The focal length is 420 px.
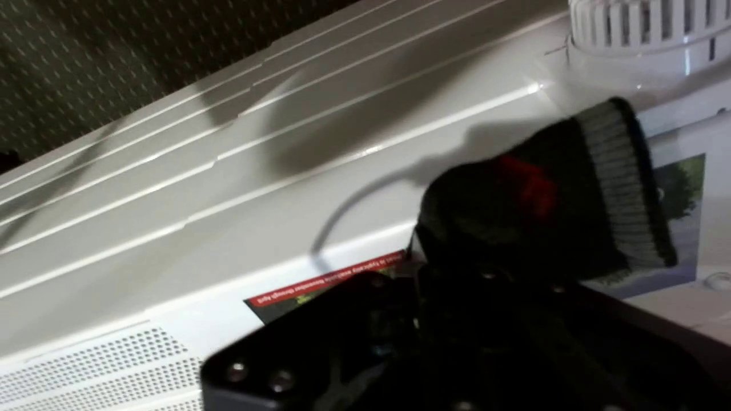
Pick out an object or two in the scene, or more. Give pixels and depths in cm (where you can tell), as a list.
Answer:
- black sock [485,219]
- radiator [342,137]: 26.7 cm

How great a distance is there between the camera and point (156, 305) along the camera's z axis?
21.4cm

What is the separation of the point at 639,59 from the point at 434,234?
0.100 metres

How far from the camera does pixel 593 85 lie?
169mm

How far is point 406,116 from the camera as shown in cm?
25.1

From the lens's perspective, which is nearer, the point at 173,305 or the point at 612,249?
the point at 612,249

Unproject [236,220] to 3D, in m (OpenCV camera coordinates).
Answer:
(-0.075, 0.008, 0.245)

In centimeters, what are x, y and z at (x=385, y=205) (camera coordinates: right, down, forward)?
(0.9, -0.1, 19.7)

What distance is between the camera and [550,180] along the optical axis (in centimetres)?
15.9

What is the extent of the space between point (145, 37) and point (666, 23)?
738mm

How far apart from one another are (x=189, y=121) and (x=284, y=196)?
26.2cm

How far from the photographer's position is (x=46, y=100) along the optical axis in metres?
0.749

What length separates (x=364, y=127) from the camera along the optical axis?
10.43 inches

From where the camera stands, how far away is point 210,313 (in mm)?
213

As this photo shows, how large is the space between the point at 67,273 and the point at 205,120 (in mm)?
195

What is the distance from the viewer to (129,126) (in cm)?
54.9

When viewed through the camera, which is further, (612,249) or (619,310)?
(612,249)

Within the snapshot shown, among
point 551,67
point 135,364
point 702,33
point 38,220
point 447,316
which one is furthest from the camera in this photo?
point 38,220
